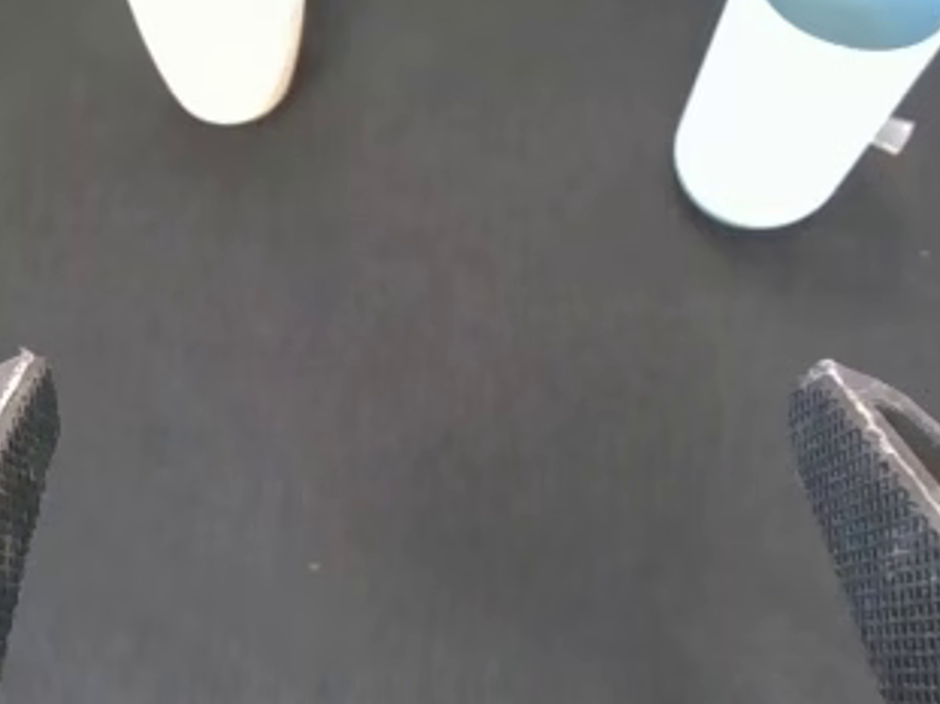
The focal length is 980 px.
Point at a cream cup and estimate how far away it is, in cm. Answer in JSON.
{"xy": [207, 10], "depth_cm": 36.8}
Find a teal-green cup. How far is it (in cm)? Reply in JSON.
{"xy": [808, 67], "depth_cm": 31.3}
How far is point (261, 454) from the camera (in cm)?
36.1
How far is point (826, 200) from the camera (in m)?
0.403
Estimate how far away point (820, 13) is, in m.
0.360
